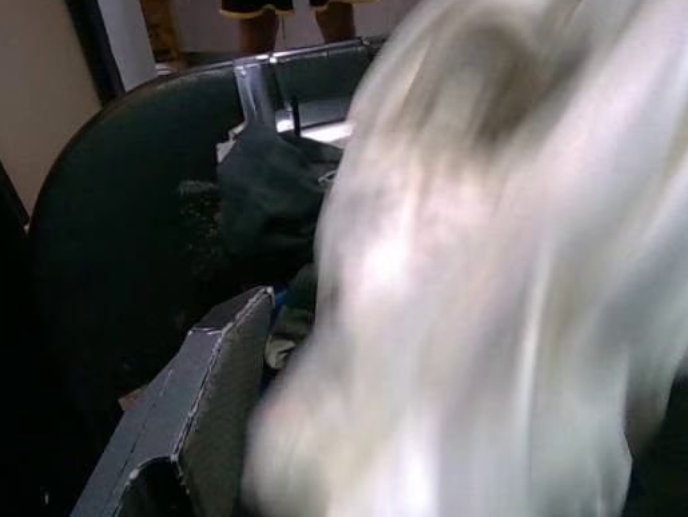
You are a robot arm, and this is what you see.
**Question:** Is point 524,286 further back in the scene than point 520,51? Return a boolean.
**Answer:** False

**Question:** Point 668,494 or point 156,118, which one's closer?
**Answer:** Point 668,494.

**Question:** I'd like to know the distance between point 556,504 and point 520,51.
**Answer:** 7.2cm.

